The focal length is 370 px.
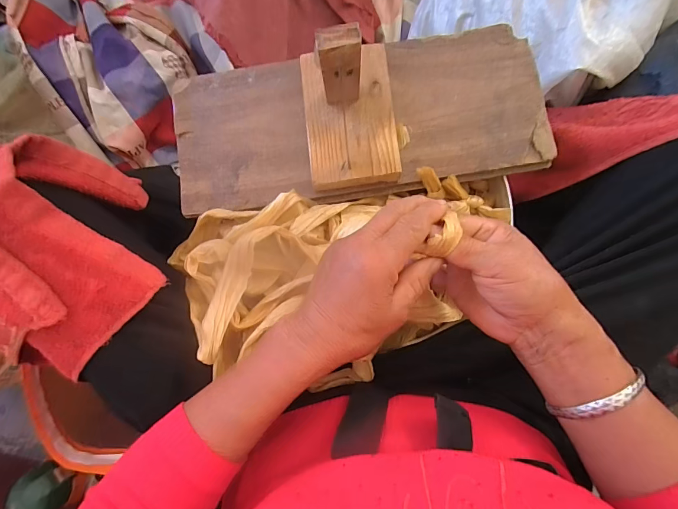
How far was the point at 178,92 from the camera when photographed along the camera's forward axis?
0.412 metres

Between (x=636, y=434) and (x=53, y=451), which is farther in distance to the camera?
(x=53, y=451)

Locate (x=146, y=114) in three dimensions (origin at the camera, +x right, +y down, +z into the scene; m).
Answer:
(-0.303, -0.219, 0.585)

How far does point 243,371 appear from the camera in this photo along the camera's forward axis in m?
0.260

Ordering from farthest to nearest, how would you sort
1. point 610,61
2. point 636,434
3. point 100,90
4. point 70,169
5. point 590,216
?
1. point 100,90
2. point 610,61
3. point 590,216
4. point 70,169
5. point 636,434

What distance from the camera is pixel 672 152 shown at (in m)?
0.333

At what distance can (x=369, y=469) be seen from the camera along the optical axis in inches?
9.18

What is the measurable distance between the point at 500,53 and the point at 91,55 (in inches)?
23.90

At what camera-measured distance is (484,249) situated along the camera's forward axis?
25.8 cm

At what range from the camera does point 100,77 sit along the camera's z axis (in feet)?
1.865

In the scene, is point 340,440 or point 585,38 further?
point 585,38

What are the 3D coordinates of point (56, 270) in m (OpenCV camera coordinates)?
(-0.220, 0.012, 0.290)

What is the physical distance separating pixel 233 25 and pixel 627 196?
1.933 feet

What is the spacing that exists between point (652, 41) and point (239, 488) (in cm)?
65.8

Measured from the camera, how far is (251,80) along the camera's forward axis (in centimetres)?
40.8

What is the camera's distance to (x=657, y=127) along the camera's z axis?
347mm

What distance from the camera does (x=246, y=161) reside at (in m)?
0.399

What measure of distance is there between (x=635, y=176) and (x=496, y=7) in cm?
32.6

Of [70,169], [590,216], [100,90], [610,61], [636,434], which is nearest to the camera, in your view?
[636,434]

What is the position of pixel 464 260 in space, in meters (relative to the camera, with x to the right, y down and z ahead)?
(0.089, 0.004, 0.264)

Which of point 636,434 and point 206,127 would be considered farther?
point 206,127

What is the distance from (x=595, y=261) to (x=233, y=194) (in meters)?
0.350

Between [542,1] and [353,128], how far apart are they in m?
0.344
